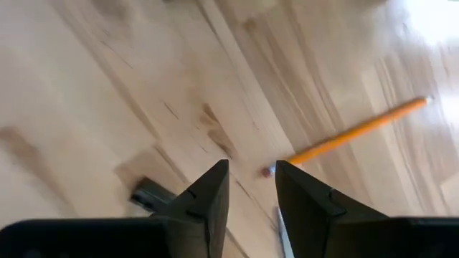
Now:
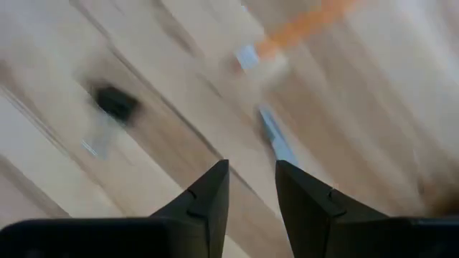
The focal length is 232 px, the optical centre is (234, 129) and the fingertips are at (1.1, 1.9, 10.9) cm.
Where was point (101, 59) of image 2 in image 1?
[146, 156]
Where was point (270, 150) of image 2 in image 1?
[279, 244]
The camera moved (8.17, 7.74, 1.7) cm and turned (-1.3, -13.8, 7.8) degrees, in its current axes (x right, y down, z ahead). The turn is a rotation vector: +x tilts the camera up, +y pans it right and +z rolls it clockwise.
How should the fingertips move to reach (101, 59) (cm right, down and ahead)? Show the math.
In image 1: (146, 156)
Lens distortion: small
With the camera's turn undone = (146, 156) rotated by (1.3, 13.8, -7.8) degrees = (209, 157)
Shift in x = 209 - 101 = 108 px
Pixels from centre = 209 - 234 = -25 px
Depth = (focal length · move right - pixels from centre · move ahead) / shift = (232 · 8.17 - (-25) · 1.7) / 108 = (1895.44 - (-42.5)) / 108 = 1937.94 / 108 = 17.9 cm
Right of the camera = (x - centre x) · depth / focal length = (101 - 234) · 17.9 / 232 = -10.3 cm
Down from the camera = (y - centre y) · depth / focal length = (59 - 129) · 17.9 / 232 = -5.4 cm
Offset = (right, down, depth) - fingertips = (-10.3, -5.4, 17.9) - (1.1, 1.9, 10.9) = (-11.4, -7.3, 7.0) cm
Would the fingertips close on that exact spot? no
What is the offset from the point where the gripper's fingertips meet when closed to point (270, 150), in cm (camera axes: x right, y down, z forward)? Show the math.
In image 1: (279, 244)
Lens distortion: small
With the camera's turn undone = (279, 244) rotated by (1.3, 13.8, -7.8) degrees = (357, 236)
Shift in x = 357 - 270 = 87 px
Pixels from centre = 357 - 234 = 123 px
Depth = (focal length · move right - pixels from centre · move ahead) / shift = (232 · 8.17 - 123 · 1.7) / 87 = (1895.44 - 209.1) / 87 = 1686.34 / 87 = 19.4 cm
Right of the camera = (x - centre x) · depth / focal length = (270 - 234) · 19.4 / 232 = 3.0 cm
Down from the camera = (y - centre y) · depth / focal length = (150 - 129) · 19.4 / 232 = 1.8 cm
Offset = (right, down, depth) - fingertips = (3.0, 1.8, 19.4) - (1.1, 1.9, 10.9) = (1.9, -0.1, 8.5) cm
Would the fingertips close on that exact spot? no
